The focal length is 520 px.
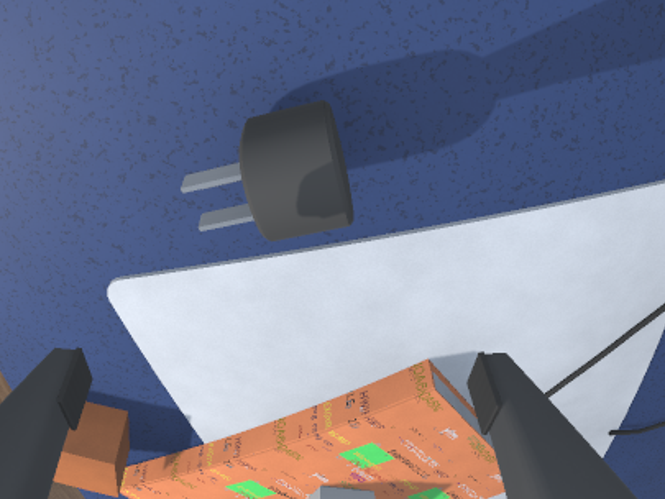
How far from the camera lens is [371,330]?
19.8 centimetres

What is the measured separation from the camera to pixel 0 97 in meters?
0.130

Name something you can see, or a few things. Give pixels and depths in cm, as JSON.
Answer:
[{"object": "book", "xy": [329, 448], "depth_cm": 22.8}, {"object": "plug", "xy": [284, 176], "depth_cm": 11.6}, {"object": "block", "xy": [96, 450], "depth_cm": 21.5}]

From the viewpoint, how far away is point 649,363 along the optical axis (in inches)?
9.14

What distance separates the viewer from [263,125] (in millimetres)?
124
